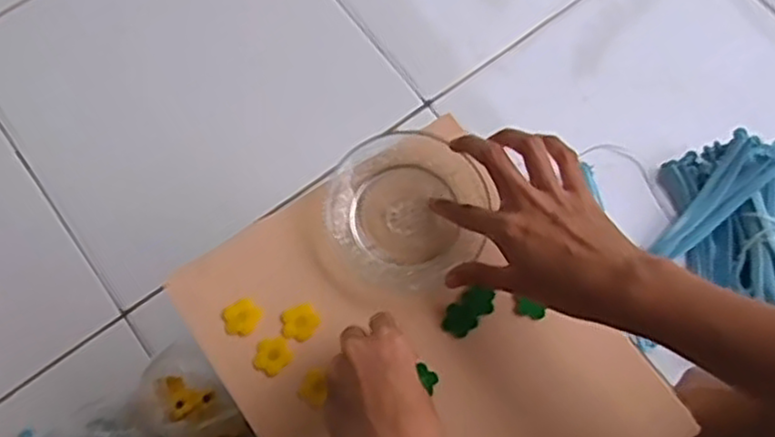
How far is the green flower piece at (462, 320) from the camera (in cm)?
49.1
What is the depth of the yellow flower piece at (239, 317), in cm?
49.0
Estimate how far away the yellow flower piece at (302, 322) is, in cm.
49.1
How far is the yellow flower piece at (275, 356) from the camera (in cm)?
48.1
